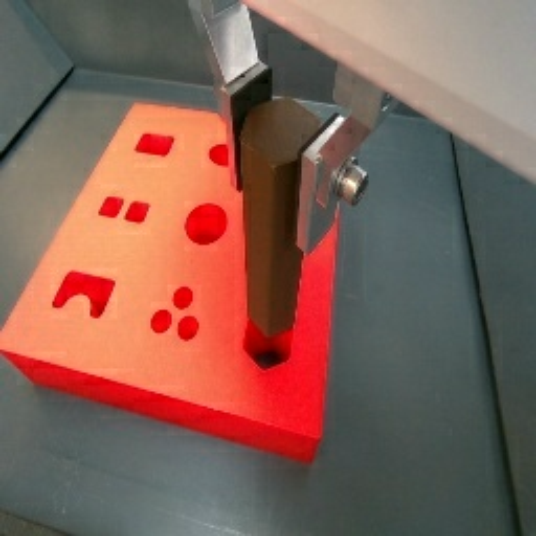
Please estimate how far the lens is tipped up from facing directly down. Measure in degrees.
37
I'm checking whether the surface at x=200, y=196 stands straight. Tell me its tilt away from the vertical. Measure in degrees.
90
